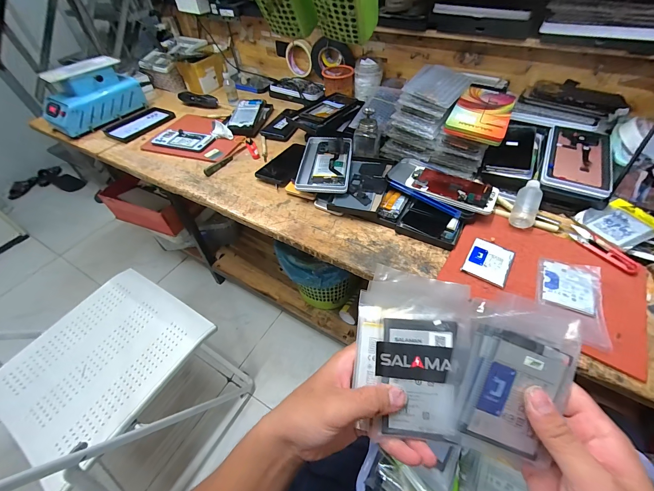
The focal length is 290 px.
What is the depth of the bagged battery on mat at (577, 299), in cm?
41.6
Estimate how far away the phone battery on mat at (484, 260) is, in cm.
46.6
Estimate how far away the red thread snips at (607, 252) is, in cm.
46.5
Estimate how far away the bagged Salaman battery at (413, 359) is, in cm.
26.3
